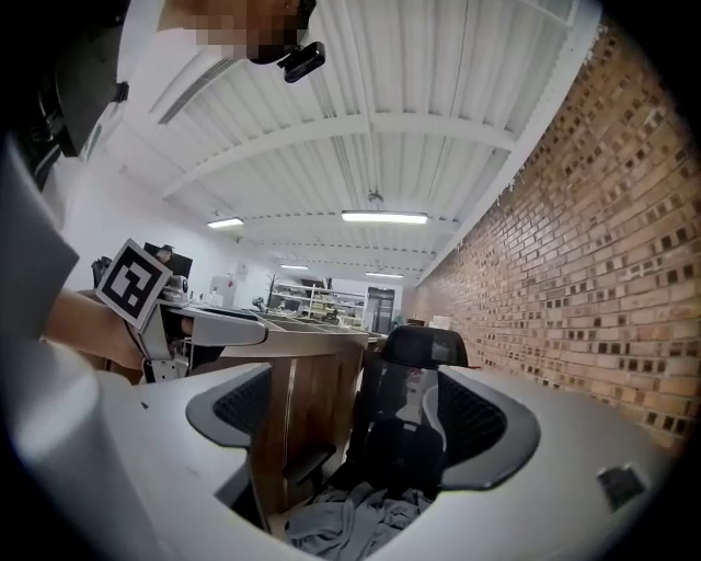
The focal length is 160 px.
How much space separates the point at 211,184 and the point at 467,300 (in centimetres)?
452.6

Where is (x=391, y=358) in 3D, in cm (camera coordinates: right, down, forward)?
(15.9, 32.8, 67.5)

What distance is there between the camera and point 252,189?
7.784ft

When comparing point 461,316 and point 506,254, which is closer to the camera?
point 506,254

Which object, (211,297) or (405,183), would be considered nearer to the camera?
(405,183)

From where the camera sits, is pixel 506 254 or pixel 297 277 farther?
pixel 297 277

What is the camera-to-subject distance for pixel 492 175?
1.418 meters

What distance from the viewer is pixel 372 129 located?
1158mm

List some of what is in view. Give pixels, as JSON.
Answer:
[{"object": "garment", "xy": [352, 517]}]

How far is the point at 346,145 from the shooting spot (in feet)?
4.996

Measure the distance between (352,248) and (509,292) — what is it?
12.088ft

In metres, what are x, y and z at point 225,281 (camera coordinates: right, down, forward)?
(-3.502, -0.060, 3.808)

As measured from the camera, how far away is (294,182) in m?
2.212

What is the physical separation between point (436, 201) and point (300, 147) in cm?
196.0

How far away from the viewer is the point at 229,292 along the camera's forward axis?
396.2cm

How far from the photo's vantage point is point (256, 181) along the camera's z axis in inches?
86.10

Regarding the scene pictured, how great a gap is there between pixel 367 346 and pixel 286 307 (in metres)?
5.130

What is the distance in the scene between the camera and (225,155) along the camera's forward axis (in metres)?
1.514
